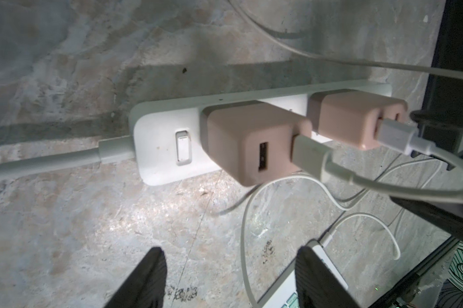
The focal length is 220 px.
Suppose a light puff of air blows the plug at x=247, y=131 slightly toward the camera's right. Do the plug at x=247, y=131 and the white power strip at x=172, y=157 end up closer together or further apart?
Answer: further apart
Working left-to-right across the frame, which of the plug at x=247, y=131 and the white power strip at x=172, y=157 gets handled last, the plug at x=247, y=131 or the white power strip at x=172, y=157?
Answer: the plug
